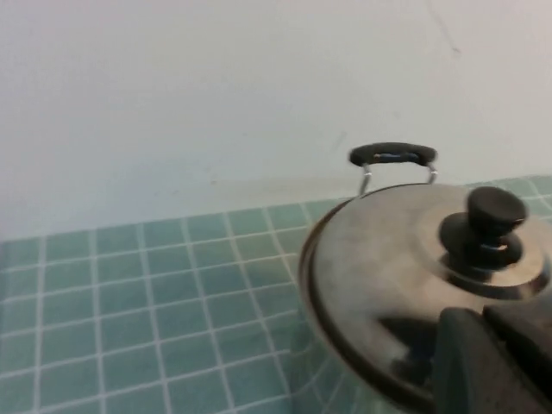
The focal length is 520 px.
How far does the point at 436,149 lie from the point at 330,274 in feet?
1.210

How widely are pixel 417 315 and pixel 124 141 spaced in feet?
1.111

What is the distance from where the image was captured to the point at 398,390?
29.3 cm

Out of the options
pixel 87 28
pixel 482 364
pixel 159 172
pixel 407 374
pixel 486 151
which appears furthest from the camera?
pixel 486 151

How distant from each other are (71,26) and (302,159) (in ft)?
0.892

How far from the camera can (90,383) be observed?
43.1 cm

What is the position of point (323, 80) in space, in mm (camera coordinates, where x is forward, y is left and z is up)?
(542, -53, 138)

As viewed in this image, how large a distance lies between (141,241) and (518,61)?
0.472m

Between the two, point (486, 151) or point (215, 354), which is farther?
point (486, 151)

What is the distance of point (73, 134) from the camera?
0.495 meters

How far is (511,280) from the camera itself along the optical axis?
30.9 centimetres

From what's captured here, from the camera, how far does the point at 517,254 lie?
12.49 inches

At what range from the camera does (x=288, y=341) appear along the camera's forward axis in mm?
473

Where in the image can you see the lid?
(405, 249)

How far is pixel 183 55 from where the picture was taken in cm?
48.3

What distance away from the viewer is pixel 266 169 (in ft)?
1.933

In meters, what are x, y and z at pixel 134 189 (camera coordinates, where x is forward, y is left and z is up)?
(0.552, 0.146, 0.026)

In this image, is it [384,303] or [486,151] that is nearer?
[384,303]
